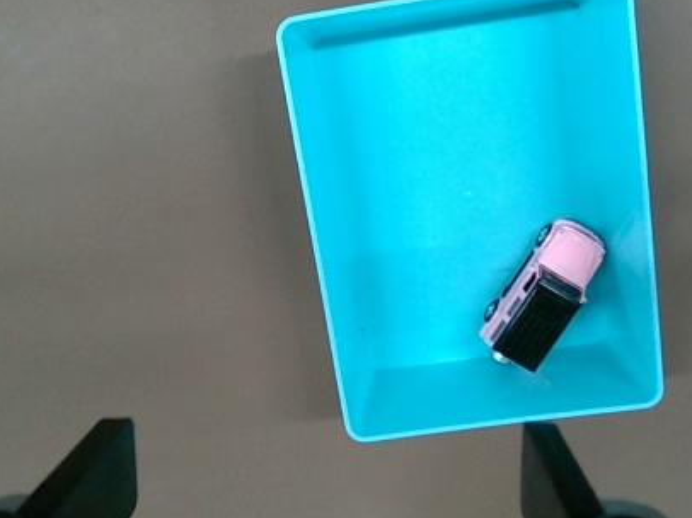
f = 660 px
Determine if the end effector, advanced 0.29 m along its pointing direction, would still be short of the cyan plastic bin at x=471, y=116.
yes

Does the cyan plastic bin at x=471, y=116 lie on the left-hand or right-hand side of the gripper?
right

